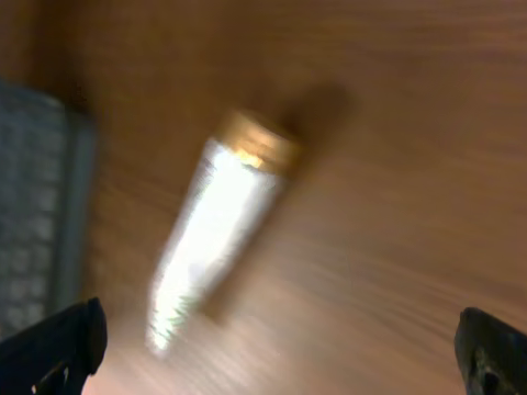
The forward offset of the grey perforated basket located at (8, 144) from the gripper's fingertips along the gripper's pointing direction is 29.7 cm.
The lateral shift required before the jaws line up with the grey perforated basket located at (8, 144) is 28.8 cm to the left.
